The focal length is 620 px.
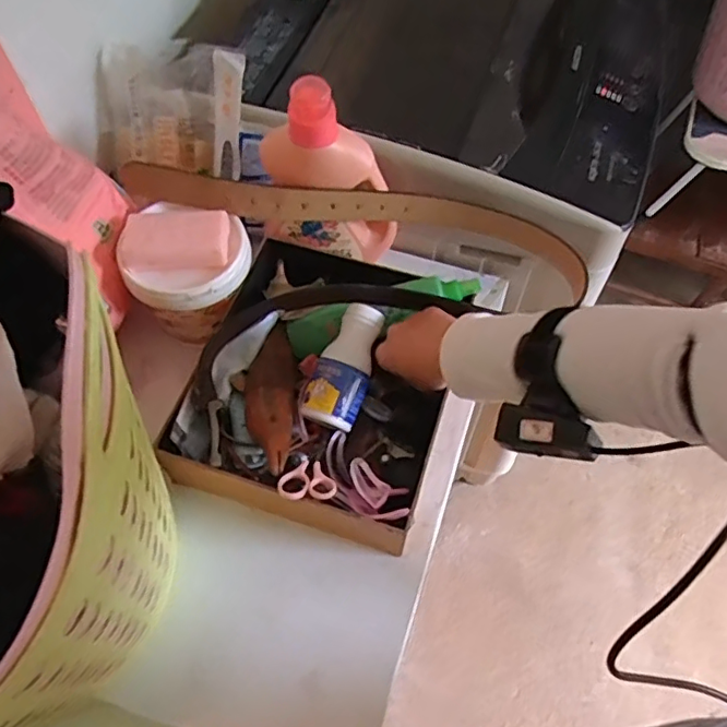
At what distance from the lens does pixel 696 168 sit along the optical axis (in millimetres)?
1172

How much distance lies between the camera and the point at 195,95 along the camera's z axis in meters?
0.704

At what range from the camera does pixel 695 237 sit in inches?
52.74

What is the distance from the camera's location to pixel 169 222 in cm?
61.0

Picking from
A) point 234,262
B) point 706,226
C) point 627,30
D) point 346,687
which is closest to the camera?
point 346,687

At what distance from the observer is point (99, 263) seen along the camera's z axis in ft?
2.050

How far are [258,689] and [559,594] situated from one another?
946 mm

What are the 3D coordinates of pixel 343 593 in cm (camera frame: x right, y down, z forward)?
(-1.9, 21.6, 58.1)

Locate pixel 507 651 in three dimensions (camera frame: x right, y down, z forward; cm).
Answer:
(28.5, 57.0, 122.8)

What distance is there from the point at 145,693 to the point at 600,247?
63.9cm

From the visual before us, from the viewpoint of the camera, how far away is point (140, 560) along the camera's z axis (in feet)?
1.427

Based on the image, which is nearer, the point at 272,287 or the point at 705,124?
the point at 272,287

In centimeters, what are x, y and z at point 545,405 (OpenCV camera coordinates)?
(13.0, 3.0, 44.4)

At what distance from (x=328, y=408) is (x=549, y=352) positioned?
0.227 meters

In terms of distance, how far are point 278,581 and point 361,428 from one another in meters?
0.166

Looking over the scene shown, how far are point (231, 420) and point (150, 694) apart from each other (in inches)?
9.75

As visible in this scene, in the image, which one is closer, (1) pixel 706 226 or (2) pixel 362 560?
(2) pixel 362 560

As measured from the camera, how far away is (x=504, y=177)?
0.667 meters

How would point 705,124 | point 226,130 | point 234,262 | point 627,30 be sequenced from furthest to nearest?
point 705,124 → point 627,30 → point 226,130 → point 234,262

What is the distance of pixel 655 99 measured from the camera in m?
0.785

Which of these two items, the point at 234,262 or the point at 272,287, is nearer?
the point at 234,262

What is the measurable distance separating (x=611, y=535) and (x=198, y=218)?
110.9 centimetres

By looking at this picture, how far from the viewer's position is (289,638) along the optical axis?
56.7 cm
